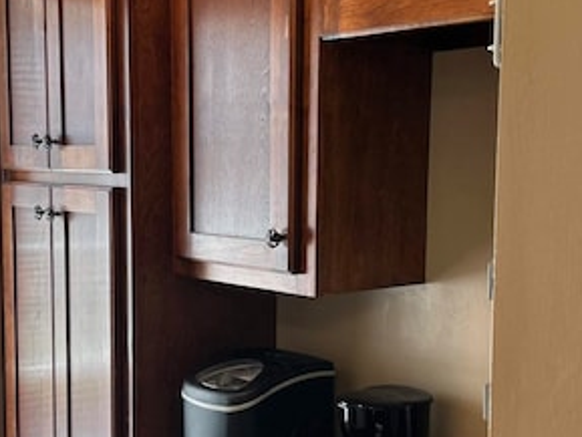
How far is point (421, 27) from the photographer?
1553 mm

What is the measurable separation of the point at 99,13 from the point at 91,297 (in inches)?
24.6

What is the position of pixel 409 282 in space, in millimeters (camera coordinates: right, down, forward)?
(242, 133, 1974)

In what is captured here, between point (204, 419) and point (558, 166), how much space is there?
1.28m

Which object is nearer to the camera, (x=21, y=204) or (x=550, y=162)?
(x=550, y=162)

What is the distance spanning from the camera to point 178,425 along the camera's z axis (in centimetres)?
215

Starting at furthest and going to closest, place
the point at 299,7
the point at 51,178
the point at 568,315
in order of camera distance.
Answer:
the point at 51,178 > the point at 299,7 > the point at 568,315

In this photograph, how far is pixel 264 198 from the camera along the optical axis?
184 cm

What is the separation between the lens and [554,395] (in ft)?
2.98

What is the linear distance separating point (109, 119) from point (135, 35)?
0.19 m

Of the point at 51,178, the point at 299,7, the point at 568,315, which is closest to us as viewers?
the point at 568,315

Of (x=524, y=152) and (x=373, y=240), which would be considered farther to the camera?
(x=373, y=240)

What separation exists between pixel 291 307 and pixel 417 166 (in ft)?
1.76

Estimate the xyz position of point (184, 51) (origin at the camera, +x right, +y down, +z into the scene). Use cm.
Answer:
(-23, -35, 202)

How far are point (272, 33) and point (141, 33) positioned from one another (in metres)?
0.37

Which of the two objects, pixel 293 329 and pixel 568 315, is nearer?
pixel 568 315

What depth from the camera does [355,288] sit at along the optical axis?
1.87 meters

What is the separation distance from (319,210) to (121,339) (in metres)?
0.60

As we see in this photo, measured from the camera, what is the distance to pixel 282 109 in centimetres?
179

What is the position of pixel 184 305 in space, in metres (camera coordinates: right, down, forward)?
(-0.24, 0.20, 2.15)

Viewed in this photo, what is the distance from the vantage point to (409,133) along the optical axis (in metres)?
1.94

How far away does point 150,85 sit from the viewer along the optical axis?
6.73 feet

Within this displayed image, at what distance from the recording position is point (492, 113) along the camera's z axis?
6.13 ft
